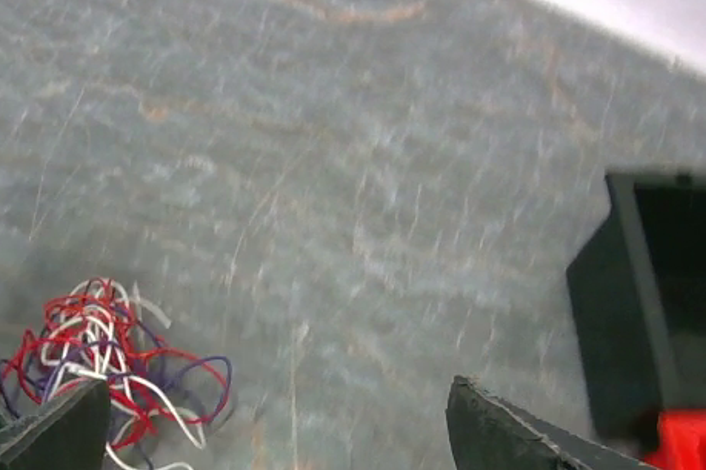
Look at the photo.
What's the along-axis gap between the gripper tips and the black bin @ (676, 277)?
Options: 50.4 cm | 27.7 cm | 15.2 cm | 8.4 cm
15.2 cm
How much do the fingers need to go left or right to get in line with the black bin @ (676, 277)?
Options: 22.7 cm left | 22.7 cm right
22.7 cm right
